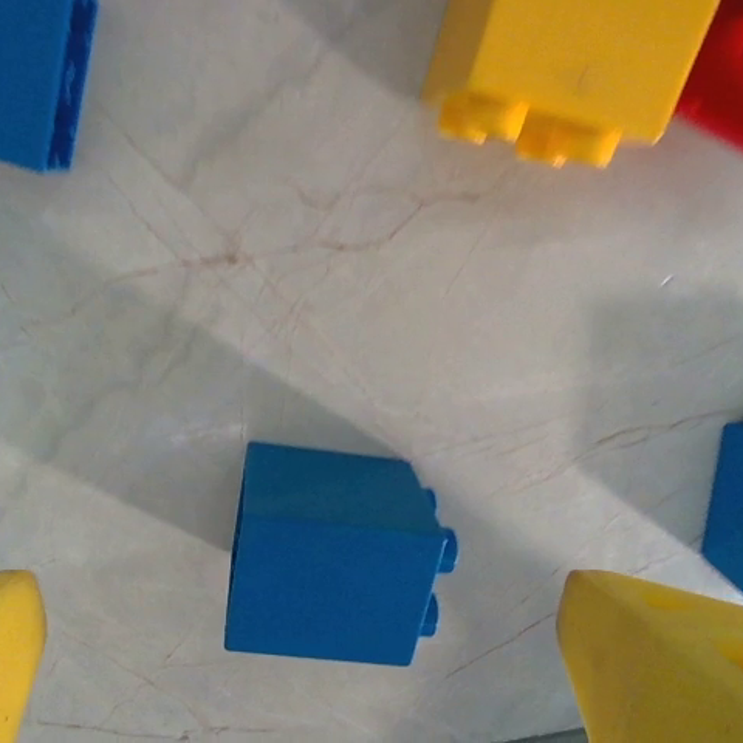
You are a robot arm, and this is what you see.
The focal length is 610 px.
Sideways adjustment for the yellow lego at (568,70)? Use cm. No need to be exact.
Answer: right by 4 cm
How big is the gap between the gripper tips and the blue lego at (336,553)? Use cm. No need to be exact.
Answer: 2 cm
How far must the end effector move forward until its tips are level with the yellow lego at (568,70)? Use cm. No need to be exact.
Answer: 3 cm
For alignment with the yellow lego at (568,70), how much vertical motion in the tool frame does the gripper need? Use cm. No need to be exact.
Answer: up by 7 cm
